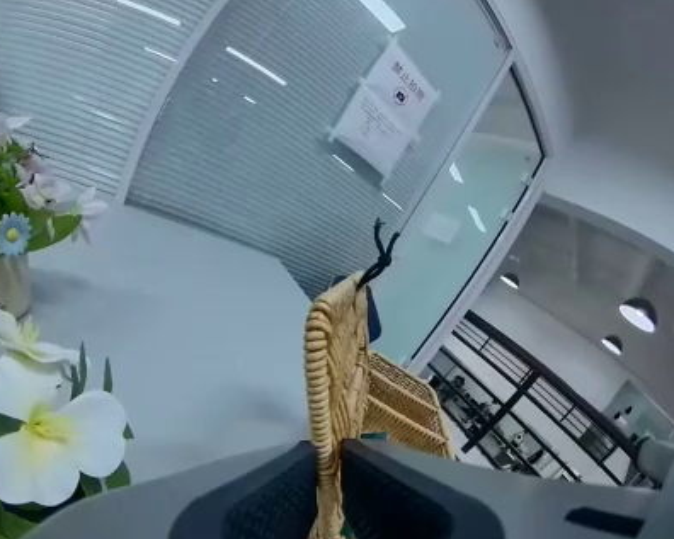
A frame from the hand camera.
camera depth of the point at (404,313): 2.16 m
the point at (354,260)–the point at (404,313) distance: 1.15 m
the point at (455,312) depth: 1.89 m
